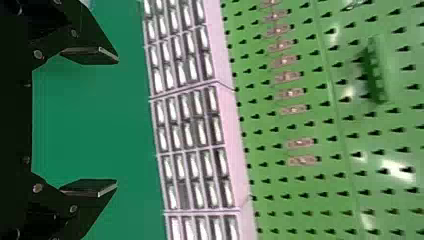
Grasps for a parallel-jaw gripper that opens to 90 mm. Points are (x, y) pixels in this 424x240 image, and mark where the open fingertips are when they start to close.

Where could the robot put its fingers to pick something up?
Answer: [[368, 71], [394, 66]]

